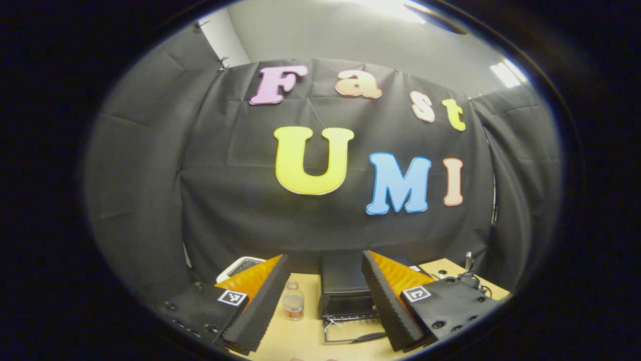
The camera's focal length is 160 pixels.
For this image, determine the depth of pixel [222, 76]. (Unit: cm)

Roughly 68.6 cm.

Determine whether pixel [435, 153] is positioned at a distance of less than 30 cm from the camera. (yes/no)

No.

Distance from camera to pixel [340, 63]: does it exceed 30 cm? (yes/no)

Yes.

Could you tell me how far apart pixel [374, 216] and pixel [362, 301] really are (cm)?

Roughly 43.2 cm.

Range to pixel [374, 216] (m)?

Roughly 0.697 m.

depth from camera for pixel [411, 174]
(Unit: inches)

Roughly 27.8 in.

